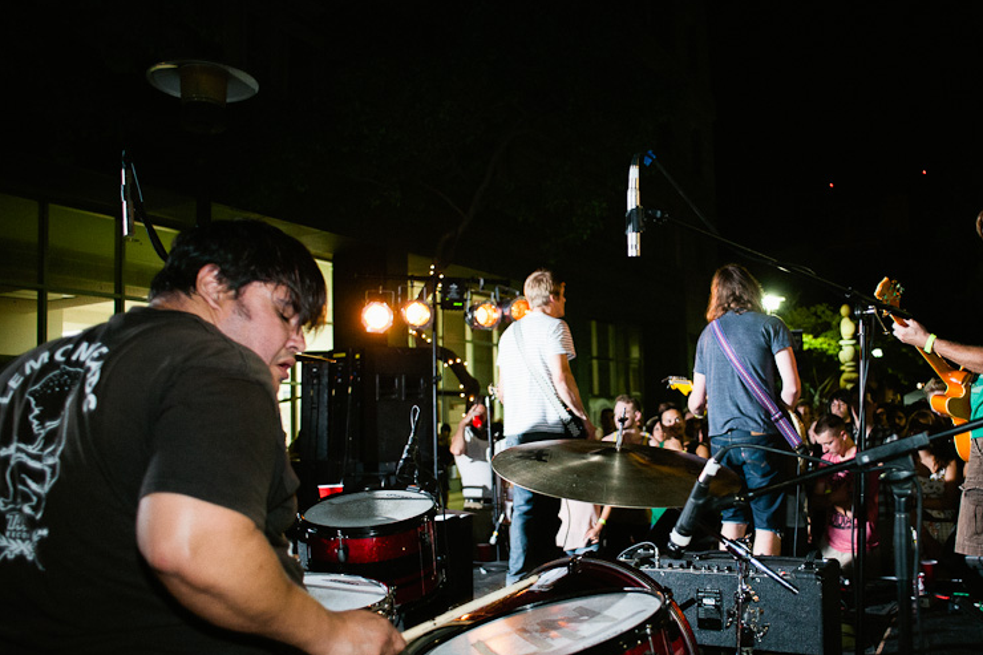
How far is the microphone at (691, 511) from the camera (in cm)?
215.4
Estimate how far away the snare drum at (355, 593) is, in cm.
296.2
